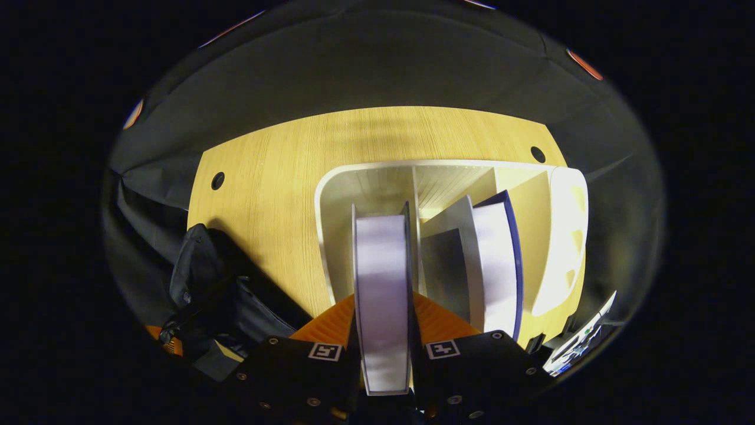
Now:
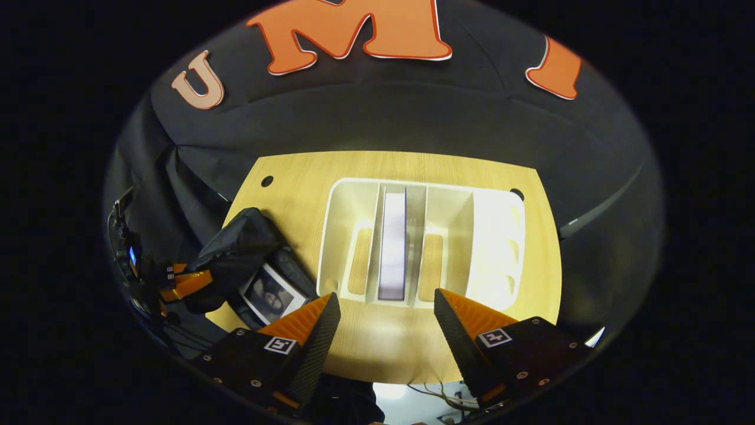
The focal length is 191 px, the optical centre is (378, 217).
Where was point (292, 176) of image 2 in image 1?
[247, 167]
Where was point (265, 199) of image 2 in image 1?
[220, 205]
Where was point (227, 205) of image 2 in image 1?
[186, 219]
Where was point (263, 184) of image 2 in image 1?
[214, 186]
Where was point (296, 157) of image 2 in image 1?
[247, 139]
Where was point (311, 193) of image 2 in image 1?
[278, 186]
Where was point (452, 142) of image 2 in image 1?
[464, 94]
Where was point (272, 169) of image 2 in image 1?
[221, 162]
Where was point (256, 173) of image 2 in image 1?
[203, 173]
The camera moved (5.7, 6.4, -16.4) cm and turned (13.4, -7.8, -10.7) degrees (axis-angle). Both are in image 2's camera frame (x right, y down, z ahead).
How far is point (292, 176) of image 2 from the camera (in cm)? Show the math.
In image 1: (247, 167)
Lens distortion: too large to triangulate
Depth ~ 60.1 cm
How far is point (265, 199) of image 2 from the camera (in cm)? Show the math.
In image 1: (220, 205)
Lens distortion: too large to triangulate
Depth ~ 57.4 cm
